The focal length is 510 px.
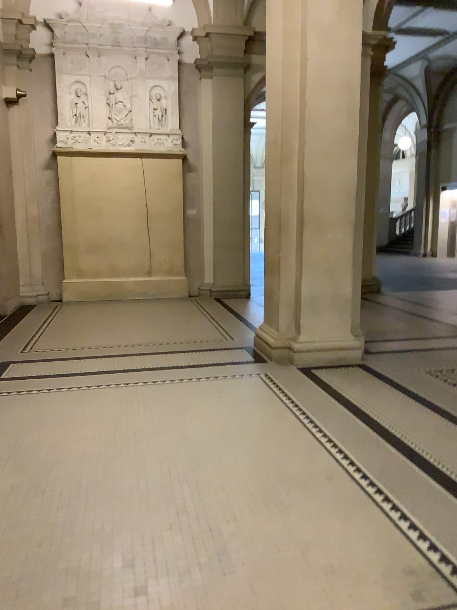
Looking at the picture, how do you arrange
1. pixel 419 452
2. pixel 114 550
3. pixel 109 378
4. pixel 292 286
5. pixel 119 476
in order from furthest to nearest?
pixel 292 286 → pixel 109 378 → pixel 419 452 → pixel 119 476 → pixel 114 550

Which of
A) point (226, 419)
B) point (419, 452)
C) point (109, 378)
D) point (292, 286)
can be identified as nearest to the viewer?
point (419, 452)

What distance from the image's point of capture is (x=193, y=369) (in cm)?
485

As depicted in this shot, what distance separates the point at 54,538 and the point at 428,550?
1640mm

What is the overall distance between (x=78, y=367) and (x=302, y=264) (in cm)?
236

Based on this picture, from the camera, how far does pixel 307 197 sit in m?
4.83

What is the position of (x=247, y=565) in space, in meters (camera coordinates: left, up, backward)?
(-0.07, -1.08, -2.10)

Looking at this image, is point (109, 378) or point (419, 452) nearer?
point (419, 452)

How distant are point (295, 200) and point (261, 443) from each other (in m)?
2.44

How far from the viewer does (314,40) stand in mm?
4633

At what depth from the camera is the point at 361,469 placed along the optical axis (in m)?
2.88

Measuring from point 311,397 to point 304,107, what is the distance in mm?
2652

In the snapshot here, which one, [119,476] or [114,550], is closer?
[114,550]

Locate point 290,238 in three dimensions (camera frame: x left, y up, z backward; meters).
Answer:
(-0.57, 0.61, -4.74)

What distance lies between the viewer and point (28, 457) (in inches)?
120

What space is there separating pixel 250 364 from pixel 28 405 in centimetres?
205

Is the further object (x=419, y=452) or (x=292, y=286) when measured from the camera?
(x=292, y=286)

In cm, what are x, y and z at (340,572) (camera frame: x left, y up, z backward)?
(-45, -109, -205)

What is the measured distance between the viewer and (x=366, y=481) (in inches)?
108

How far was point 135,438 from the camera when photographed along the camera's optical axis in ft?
10.9

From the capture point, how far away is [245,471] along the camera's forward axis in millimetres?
2867

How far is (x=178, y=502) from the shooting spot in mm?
2555

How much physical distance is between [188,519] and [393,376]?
279 centimetres
